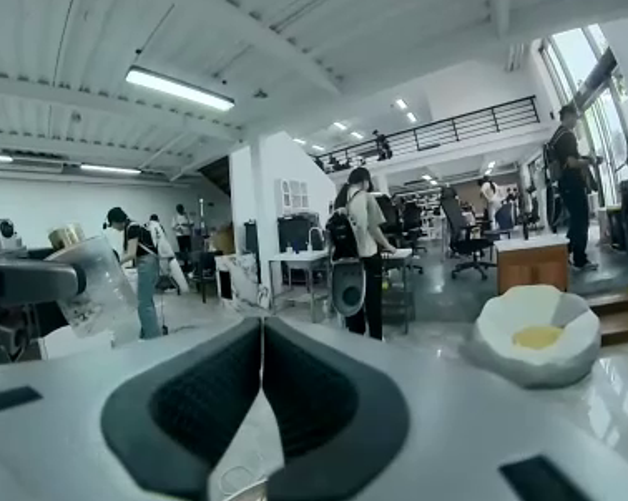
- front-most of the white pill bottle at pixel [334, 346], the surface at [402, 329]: no white pill bottle in this image
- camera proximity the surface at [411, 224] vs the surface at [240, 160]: the surface at [240, 160]
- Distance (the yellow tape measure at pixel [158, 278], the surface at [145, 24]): no yellow tape measure in this image
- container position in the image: [95, 281]
